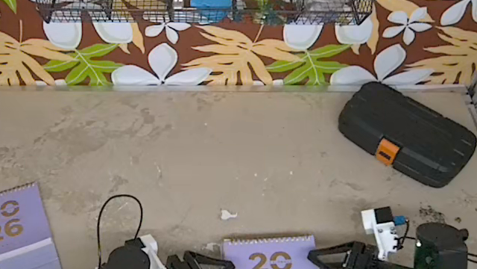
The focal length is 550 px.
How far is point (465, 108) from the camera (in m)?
1.210
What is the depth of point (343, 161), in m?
1.113
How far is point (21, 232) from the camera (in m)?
0.991
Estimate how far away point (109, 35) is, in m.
1.165
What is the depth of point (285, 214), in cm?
104.1
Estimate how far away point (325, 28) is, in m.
1.144
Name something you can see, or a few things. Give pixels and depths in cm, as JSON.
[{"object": "blue object in basket", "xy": [213, 7], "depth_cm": 94.5}, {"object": "black tool case orange latch", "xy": [425, 145], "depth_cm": 106.1}]
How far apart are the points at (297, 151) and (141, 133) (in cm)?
32.9
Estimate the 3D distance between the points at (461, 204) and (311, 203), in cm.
28.7
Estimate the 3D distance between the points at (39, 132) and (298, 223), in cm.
57.0
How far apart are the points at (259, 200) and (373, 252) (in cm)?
30.3
